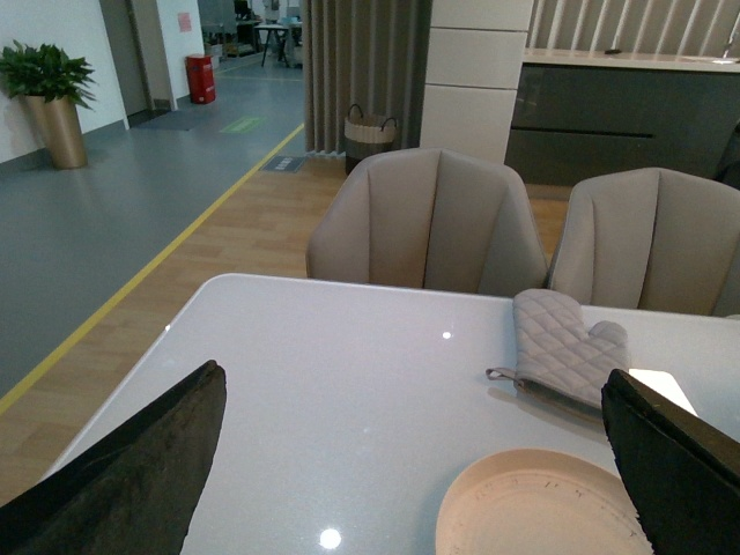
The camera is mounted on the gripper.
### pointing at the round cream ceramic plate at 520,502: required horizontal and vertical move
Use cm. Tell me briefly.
About 13.6cm to the right and 33.1cm down.

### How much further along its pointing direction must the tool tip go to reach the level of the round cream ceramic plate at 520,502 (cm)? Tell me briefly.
Close to 19.7cm.

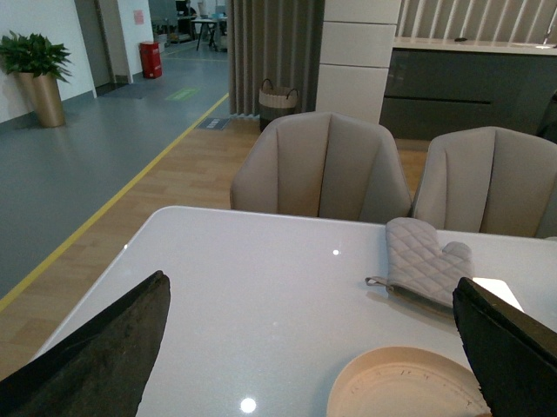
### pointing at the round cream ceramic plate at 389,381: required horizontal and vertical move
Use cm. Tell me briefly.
About 13.1cm to the right and 33.0cm down.

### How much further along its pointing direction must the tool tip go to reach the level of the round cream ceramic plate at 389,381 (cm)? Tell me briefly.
Close to 19.1cm.

